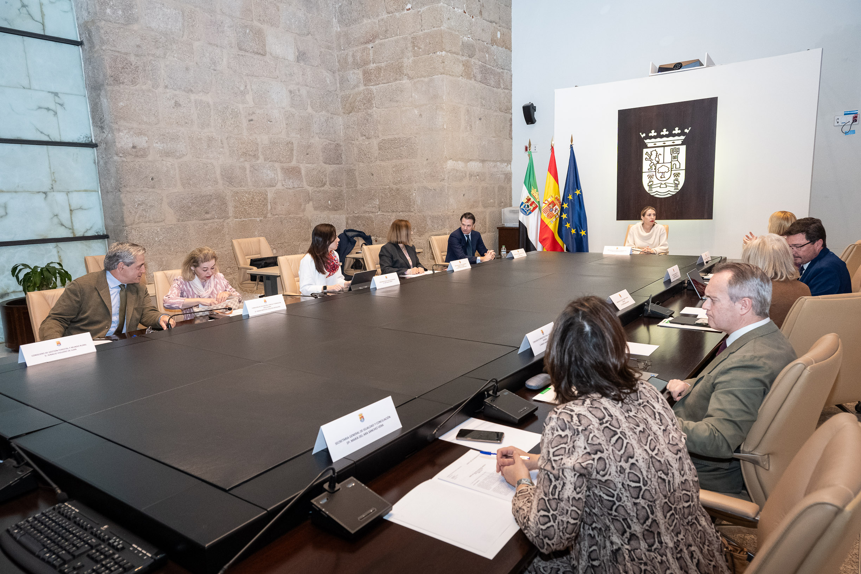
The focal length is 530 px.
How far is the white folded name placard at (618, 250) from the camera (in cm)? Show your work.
Edges: (603, 250), (631, 250)
Physical size ≈ 27.5 cm
Apparent size = 631 - 603 = 28 px
Distance from the camera = focal length × physical size / apparent size = 530 × 27.5 / 28 = 520.5 cm
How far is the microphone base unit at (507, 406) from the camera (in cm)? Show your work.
Edges: (484, 399), (532, 412)
Physical size ≈ 14.9 cm
Apparent size = √((532 - 484)² + (412 - 399)²) = 50 px
Distance from the camera = focal length × physical size / apparent size = 530 × 14.9 / 50 = 157.9 cm
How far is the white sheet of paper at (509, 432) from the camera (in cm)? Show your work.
Edges: (439, 438), (540, 435)
Physical size ≈ 28.1 cm
Apparent size = √((540 - 439)² + (438 - 435)²) = 101 px
Distance from the camera = focal length × physical size / apparent size = 530 × 28.1 / 101 = 147.5 cm
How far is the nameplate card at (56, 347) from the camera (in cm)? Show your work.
Edges: (18, 358), (94, 343)
Physical size ≈ 31.4 cm
Apparent size = √((94 - 18)² + (358 - 343)²) = 77 px
Distance from the camera = focal length × physical size / apparent size = 530 × 31.4 / 77 = 216.1 cm
